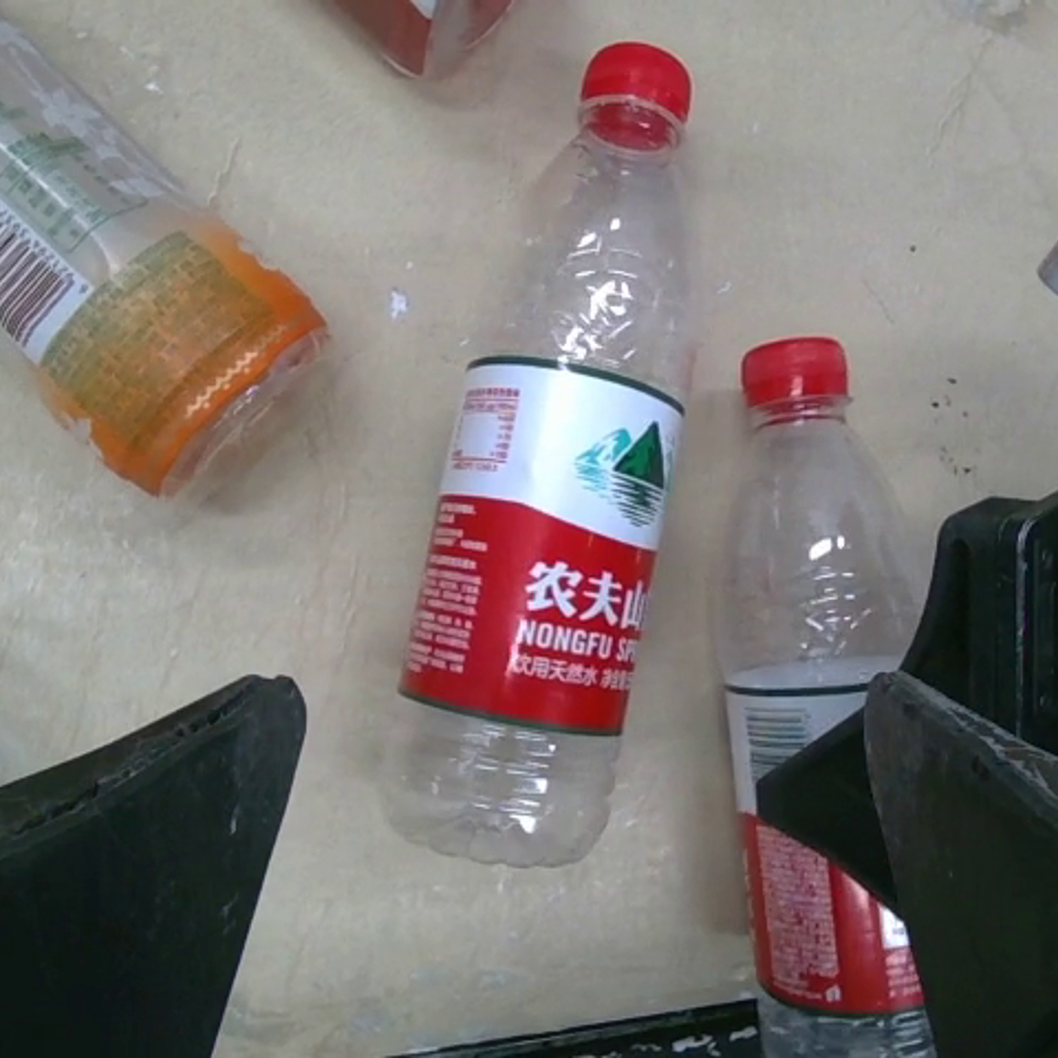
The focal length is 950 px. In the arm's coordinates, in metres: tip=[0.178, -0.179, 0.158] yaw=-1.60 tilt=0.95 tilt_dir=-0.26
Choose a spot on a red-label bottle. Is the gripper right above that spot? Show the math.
Red-label bottle: at (543, 578)
Spot straight below the gripper: (480, 661)
Error right in the picture ≈ 0.014 m
Error up in the picture ≈ 0.021 m
Picture right, in the arm's axes = (cos(yaw), sin(yaw)) = (cos(-1.60), sin(-1.60)) = (-0.029, -1.000)
Picture up, in the arm's axes = (-sin(yaw), cos(yaw)) = (1.000, -0.029)
Move = error right * picture right + error up * picture up = 0.014 * (-0.029, -1.000) + 0.021 * (1.000, -0.029) = (0.021, -0.015) m
Target = tip + move = (0.178, -0.179) + (0.021, -0.015) = (0.199, -0.194) m
Distance to move = sqrt(0.021^2 + (-0.015)^2) = 0.026 m
Lined up (within 0.02 m)? 0.026 >= 0.02, so no
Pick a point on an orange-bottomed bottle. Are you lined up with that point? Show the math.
Orange-bottomed bottle: at (7, 232)
Spot straight below the gripper: (480, 661)
Error right in the picture ≈ -0.107 m
Error up in the picture ≈ 0.095 m
Picture right, in the arm's axes = (cos(yaw), sin(yaw)) = (cos(-1.60), sin(-1.60)) = (-0.029, -1.000)
Picture up, in the arm's axes = (-sin(yaw), cos(yaw)) = (1.000, -0.029)
Move = error right * picture right + error up * picture up = -0.107 * (-0.029, -1.000) + 0.095 * (1.000, -0.029) = (0.098, 0.104) m
Target = tip + move = (0.178, -0.179) + (0.098, 0.104) = (0.276, -0.075) m
Distance to move = sqrt(0.098^2 + 0.104^2) = 0.143 m
Lined up (within 0.02 m)? 0.143 >= 0.02, so no
